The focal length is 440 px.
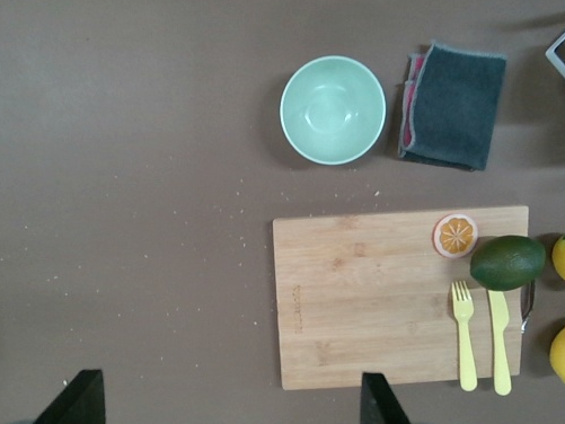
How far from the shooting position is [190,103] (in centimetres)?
54.7

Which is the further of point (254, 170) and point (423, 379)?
point (423, 379)

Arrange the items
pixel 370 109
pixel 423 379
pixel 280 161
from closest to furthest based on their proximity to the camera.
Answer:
pixel 370 109
pixel 280 161
pixel 423 379

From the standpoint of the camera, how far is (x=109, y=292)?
0.579 m

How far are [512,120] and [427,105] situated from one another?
0.395ft

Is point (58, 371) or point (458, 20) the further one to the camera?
point (58, 371)

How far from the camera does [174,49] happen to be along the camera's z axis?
537 millimetres

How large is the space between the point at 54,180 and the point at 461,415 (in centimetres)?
64.8

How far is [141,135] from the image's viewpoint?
550mm

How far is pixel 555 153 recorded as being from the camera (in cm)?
57.2

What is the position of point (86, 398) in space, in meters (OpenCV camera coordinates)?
(-0.061, 0.058, 0.131)

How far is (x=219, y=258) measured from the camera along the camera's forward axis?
577 mm

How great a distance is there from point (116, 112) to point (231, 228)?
0.207 meters

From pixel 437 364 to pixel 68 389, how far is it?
56.6 centimetres

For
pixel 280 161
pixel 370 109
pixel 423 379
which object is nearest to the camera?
pixel 370 109

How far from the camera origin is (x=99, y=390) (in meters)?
0.141

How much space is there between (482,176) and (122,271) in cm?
48.9

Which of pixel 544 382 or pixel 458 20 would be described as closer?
pixel 458 20

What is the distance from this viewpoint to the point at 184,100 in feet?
1.792

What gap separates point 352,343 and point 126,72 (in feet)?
1.496

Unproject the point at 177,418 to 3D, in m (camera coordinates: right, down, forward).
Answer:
(-0.151, 0.297, 0.610)

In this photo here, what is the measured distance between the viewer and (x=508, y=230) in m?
0.572

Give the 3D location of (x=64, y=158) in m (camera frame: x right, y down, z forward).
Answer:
(-0.281, -0.069, 0.551)
